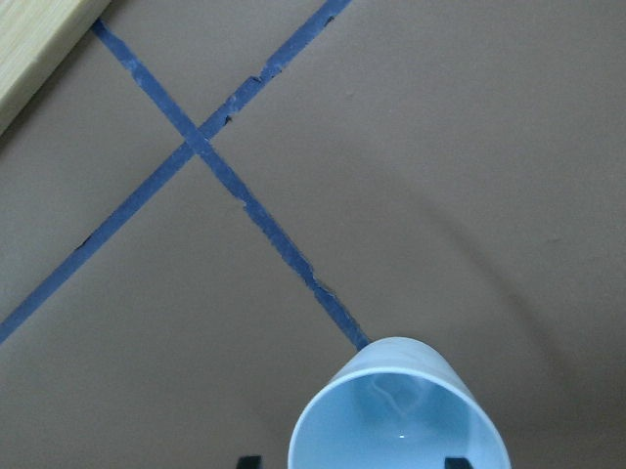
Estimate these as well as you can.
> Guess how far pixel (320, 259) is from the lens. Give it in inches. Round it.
10
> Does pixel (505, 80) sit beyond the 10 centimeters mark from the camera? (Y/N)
Y
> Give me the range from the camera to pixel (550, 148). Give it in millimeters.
219
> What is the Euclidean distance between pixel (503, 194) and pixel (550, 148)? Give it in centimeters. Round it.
3
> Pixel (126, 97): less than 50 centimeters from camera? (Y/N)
Y
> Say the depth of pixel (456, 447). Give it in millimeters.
208
